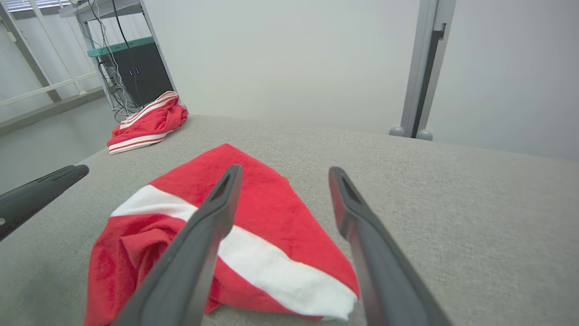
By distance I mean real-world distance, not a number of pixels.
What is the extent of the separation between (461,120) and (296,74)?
0.47 metres

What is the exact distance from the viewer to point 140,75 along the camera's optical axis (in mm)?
1725

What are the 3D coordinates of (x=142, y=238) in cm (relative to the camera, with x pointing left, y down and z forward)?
(10.0, 5.3, 14.8)

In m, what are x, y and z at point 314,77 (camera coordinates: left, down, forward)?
(-0.079, -0.256, 0.675)

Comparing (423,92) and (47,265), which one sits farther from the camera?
(423,92)

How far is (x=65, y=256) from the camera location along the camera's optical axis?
0.792 ft

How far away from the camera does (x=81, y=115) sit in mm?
2047

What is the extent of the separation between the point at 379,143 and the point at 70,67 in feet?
9.58

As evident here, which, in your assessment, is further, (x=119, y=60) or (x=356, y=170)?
(x=119, y=60)

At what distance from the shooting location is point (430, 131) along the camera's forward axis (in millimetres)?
596

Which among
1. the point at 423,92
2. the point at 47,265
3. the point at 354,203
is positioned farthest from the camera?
the point at 423,92

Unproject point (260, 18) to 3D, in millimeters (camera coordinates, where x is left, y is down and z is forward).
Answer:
(85, -432, 664)

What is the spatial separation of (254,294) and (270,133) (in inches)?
12.39

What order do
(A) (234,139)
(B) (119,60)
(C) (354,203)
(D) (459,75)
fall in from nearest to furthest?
(C) (354,203) → (A) (234,139) → (D) (459,75) → (B) (119,60)

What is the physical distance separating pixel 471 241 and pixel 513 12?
497 mm

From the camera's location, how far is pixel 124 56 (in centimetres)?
158.0

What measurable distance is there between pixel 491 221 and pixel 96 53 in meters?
2.18

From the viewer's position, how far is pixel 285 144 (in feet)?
1.25

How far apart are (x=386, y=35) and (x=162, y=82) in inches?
75.20

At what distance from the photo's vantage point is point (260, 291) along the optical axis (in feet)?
0.47

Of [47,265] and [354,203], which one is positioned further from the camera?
[47,265]

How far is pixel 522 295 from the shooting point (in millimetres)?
151

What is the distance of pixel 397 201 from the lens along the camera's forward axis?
0.24 metres
